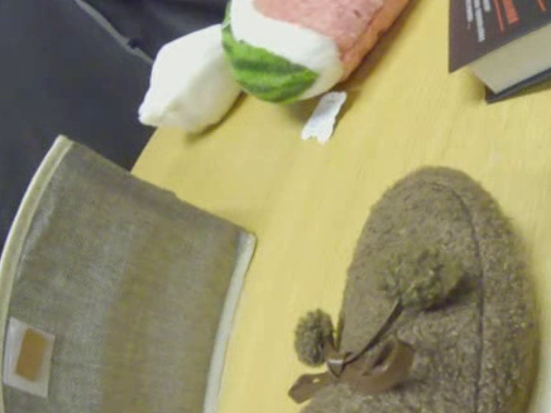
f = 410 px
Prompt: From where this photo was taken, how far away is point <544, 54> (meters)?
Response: 0.185 m.

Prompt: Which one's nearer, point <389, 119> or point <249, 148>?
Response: Point <389, 119>.

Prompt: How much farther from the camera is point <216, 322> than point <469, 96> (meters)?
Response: 0.045 m.

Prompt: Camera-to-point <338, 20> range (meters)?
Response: 0.299 m.

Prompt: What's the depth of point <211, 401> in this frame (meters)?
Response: 0.273 m.

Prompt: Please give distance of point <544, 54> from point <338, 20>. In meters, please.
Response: 0.169 m.

